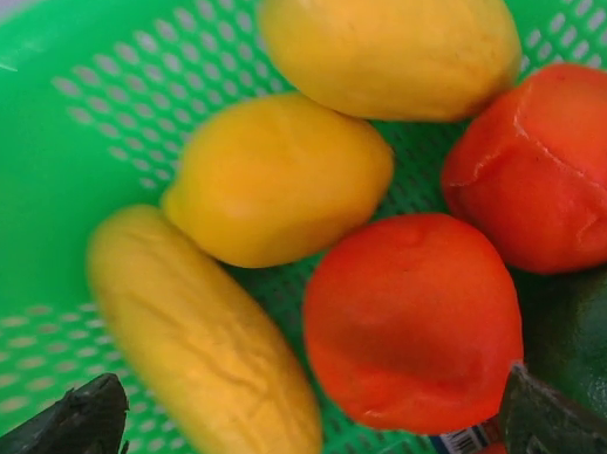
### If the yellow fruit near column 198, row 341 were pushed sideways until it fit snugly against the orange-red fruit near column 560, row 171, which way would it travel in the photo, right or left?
right

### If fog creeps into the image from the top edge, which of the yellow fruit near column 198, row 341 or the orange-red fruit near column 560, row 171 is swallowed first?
the orange-red fruit

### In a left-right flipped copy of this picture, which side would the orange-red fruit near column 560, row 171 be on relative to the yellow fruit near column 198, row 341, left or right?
left

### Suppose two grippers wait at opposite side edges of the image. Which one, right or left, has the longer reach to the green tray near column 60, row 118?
right

